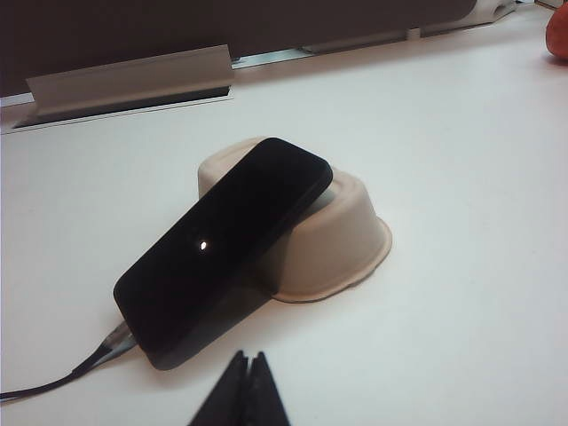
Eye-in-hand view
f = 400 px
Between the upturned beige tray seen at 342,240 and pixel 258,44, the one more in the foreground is the upturned beige tray seen at 342,240.
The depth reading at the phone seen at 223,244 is 258 mm.
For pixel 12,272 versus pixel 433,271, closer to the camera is pixel 433,271.
